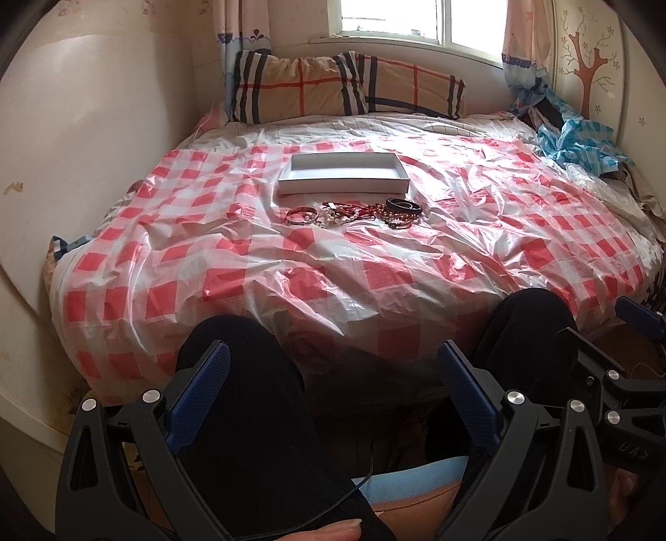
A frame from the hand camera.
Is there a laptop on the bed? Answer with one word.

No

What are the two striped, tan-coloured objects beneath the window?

They are pillows.

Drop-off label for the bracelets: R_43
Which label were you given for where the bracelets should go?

The bracelets should go to R_43.

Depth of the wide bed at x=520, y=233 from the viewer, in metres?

0.401 metres

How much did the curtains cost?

Can't tell from the photo.

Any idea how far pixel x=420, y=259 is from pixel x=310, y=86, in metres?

1.041 metres

